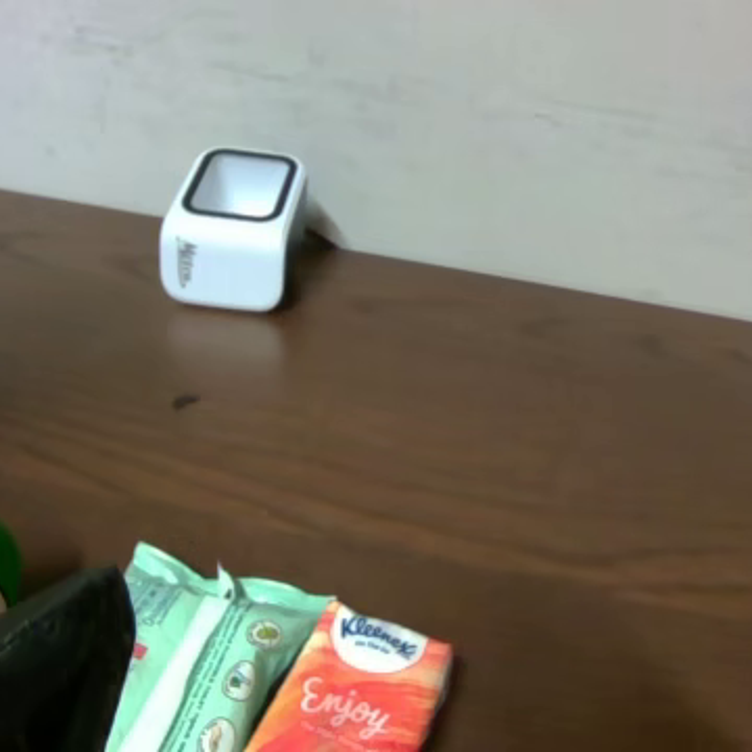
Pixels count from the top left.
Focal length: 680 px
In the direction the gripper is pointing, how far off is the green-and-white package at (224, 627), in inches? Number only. 4.1
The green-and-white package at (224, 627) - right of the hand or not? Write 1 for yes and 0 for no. 0
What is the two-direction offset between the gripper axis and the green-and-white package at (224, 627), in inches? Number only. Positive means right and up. [-3.3, -4.2]
